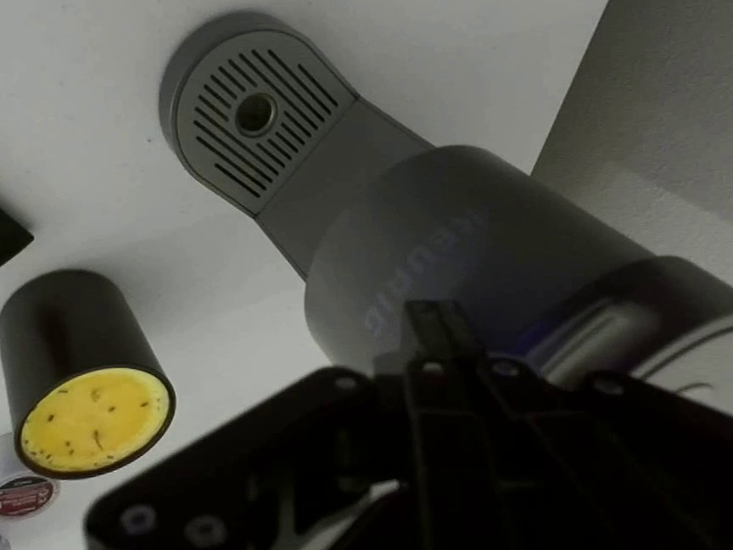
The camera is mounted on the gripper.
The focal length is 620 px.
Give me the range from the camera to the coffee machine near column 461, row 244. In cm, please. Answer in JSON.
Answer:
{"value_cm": 20.5}
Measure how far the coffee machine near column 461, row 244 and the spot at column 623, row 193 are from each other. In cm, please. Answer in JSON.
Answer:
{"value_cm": 59.6}
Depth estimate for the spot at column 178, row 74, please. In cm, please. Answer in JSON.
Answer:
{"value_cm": 35.0}
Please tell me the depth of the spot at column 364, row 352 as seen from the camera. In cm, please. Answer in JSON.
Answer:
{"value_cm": 22.4}
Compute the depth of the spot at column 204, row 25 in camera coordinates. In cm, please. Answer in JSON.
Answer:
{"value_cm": 35.3}
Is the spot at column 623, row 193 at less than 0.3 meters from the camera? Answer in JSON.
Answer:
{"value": false}
